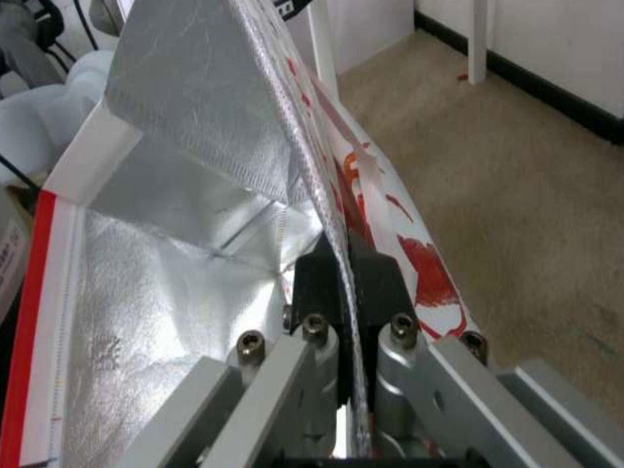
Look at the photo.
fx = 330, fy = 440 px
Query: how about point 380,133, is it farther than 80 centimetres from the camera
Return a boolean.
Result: true
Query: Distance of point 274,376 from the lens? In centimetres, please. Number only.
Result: 7.5
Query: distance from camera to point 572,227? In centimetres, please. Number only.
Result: 72.1
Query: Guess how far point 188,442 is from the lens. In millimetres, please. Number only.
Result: 67
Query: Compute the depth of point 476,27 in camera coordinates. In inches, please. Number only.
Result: 39.9
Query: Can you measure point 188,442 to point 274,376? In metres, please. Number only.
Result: 0.020
